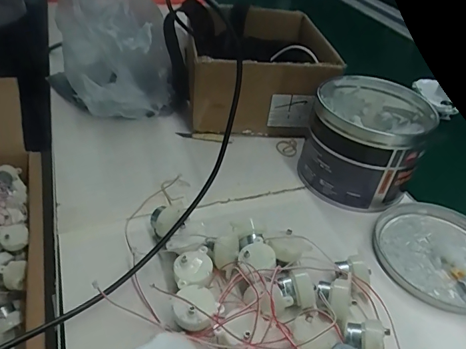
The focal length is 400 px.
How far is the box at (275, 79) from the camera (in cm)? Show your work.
Endpoints: (186, 66), (345, 66)
Real span ≈ 23.3 cm
Apparent span = 345 - 186 = 159 px
Distance from the camera = focal length × real span / apparent span = 400 × 23.3 / 159 = 58.6 cm
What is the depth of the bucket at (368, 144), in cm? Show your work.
Endpoints: (385, 79), (348, 209)
Real span ≈ 15.7 cm
Apparent span = √((385 - 348)² + (209 - 79)²) = 135 px
Distance from the camera = focal length × real span / apparent span = 400 × 15.7 / 135 = 46.5 cm
